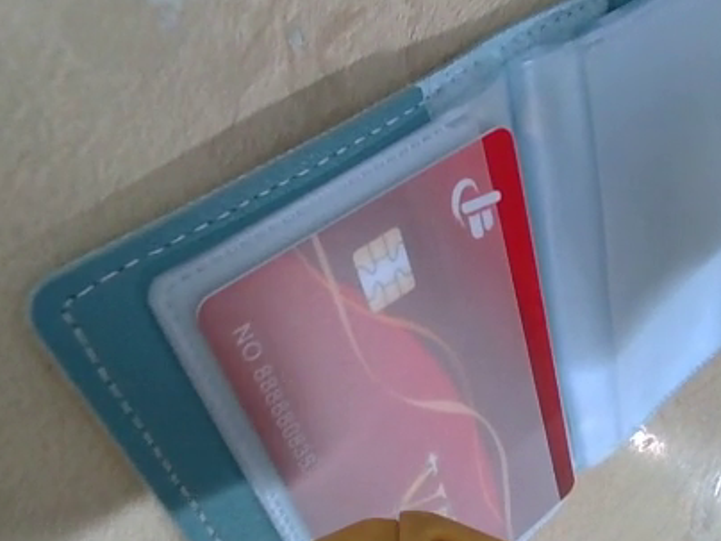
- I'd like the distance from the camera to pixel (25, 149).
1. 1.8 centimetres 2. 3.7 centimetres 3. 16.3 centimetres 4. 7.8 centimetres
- 4
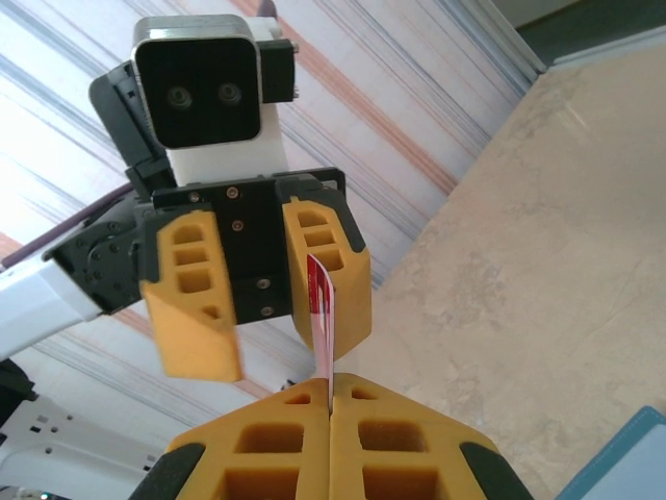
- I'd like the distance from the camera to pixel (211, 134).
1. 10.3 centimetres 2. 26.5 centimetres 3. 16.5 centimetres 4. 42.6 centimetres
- 3
